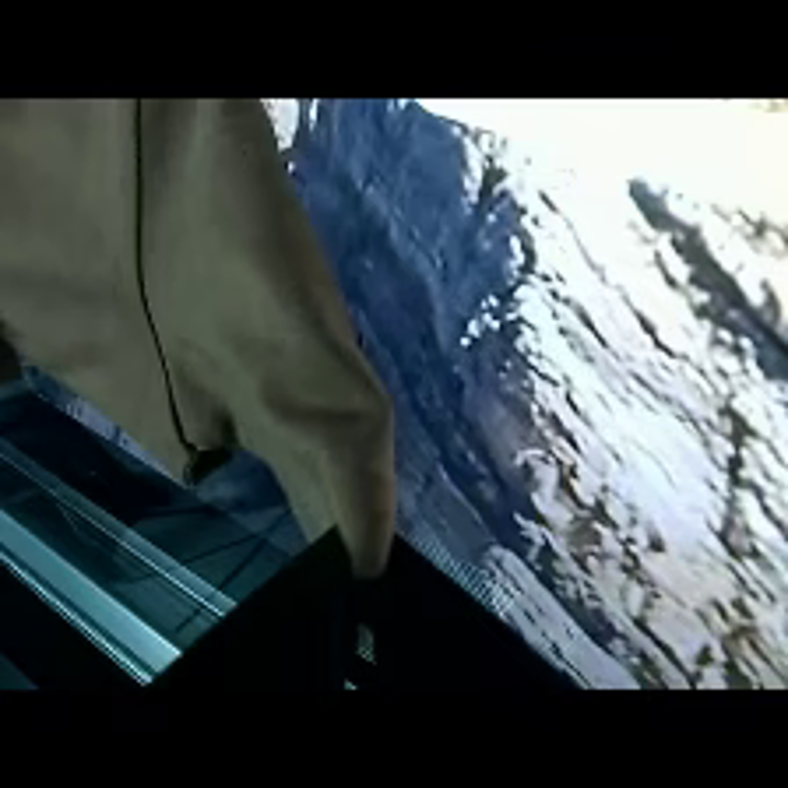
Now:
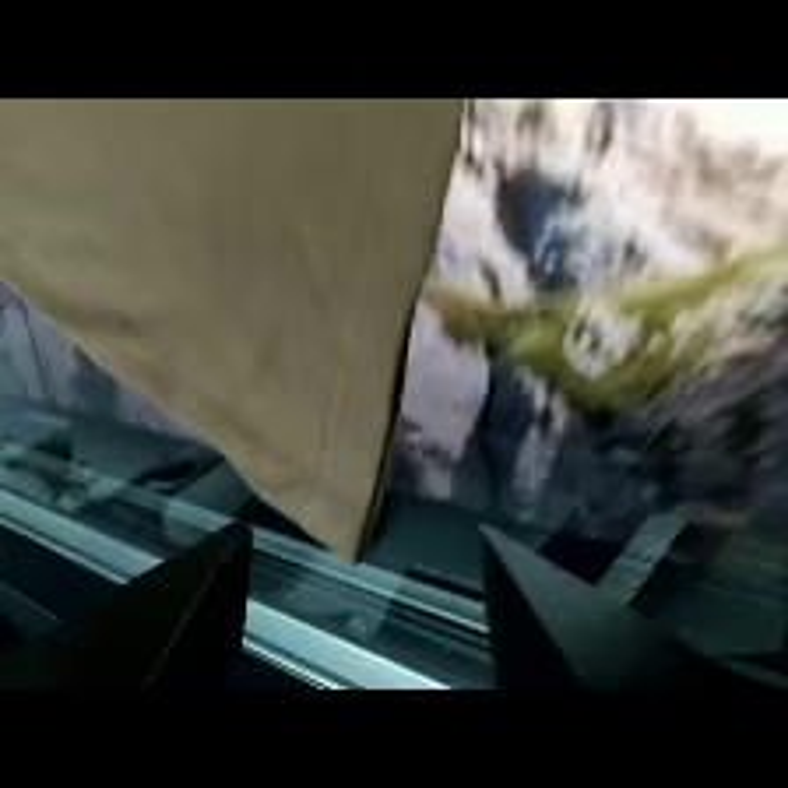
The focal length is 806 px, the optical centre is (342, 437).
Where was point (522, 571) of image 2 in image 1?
on the gripper
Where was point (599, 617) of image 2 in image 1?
on the gripper
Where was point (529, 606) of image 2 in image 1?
on the gripper
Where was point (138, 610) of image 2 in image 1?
on the gripper
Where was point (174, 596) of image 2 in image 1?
on the gripper
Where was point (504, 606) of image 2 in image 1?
on the gripper
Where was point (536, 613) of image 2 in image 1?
on the gripper
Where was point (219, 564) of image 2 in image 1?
on the gripper
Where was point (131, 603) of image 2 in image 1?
on the gripper
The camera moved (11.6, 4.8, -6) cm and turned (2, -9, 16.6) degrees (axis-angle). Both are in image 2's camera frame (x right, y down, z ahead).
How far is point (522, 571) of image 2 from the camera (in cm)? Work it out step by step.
Match in image 1: it moves with the camera, so can't triangulate
Depth ≈ 15.7 cm
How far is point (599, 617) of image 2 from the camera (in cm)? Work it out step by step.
Match in image 1: it moves with the camera, so can't triangulate
Depth ≈ 13.4 cm
